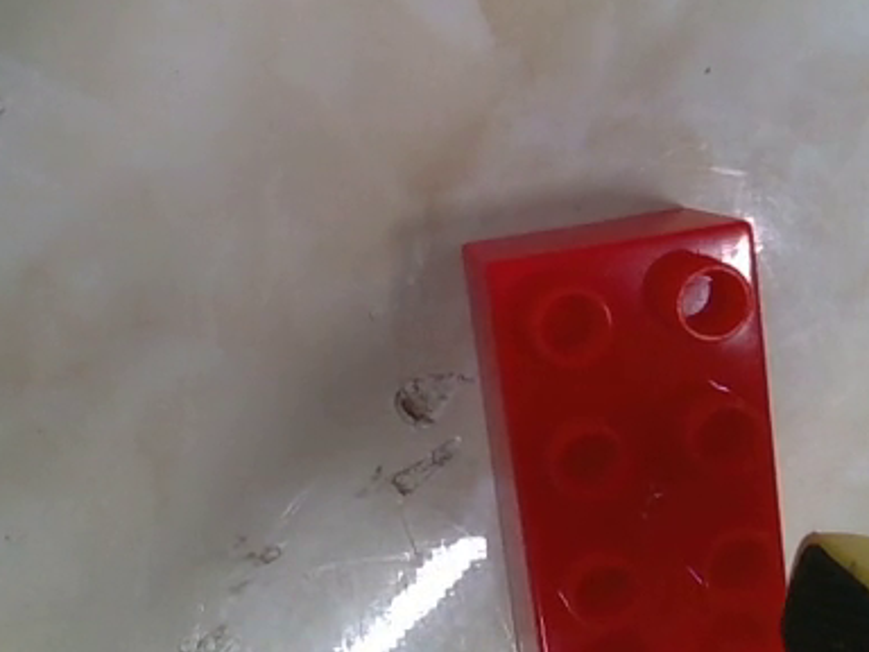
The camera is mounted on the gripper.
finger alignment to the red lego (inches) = 1 right and 1 up
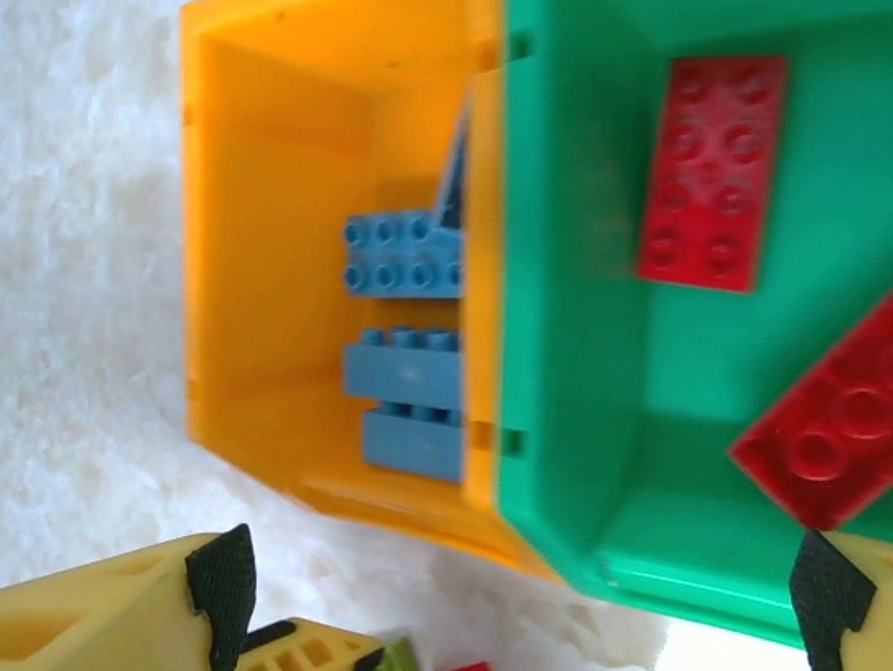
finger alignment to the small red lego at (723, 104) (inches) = 2 right and 2 up
